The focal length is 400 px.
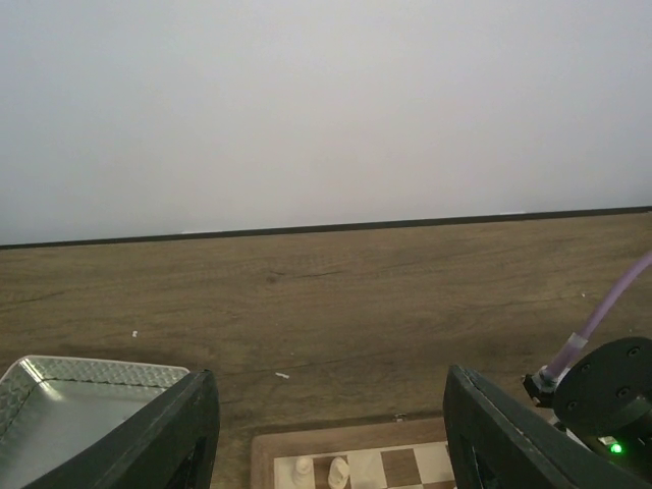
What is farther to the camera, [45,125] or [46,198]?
[46,198]

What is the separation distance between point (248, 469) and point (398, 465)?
0.138m

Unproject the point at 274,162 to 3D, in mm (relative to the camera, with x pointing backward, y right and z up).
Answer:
(-572, -80, 122)

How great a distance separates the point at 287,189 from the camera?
23.87 inches

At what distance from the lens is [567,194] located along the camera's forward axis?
71.2cm

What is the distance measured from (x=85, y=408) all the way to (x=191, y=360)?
0.110 meters

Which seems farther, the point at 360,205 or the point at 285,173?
the point at 360,205

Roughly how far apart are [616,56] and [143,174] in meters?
0.678

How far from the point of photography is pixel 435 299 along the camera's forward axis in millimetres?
534

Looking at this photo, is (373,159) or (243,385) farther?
(373,159)

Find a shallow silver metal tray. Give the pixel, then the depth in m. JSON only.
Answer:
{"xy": [61, 408], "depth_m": 0.401}

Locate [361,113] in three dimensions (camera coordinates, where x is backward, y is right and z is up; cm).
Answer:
(-54.4, 4.2, 18.3)

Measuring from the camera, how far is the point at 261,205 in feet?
2.025

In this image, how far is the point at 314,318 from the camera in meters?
0.499

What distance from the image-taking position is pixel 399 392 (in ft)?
1.413

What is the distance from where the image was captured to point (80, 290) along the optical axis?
1.666 ft

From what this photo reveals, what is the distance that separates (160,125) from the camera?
0.509m

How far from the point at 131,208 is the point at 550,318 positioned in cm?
60.3
